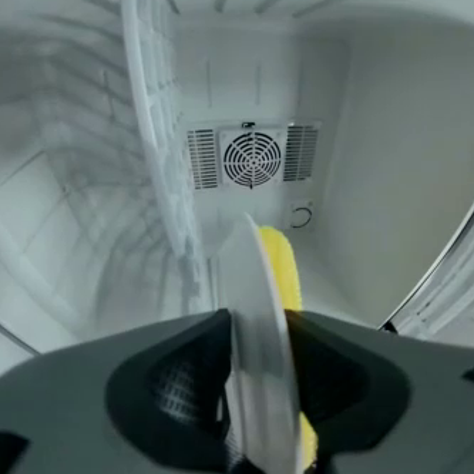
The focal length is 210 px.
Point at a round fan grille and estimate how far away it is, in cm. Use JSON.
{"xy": [254, 154], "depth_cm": 28.1}
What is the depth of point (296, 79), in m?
0.242
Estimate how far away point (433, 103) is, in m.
0.152
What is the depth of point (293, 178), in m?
0.328
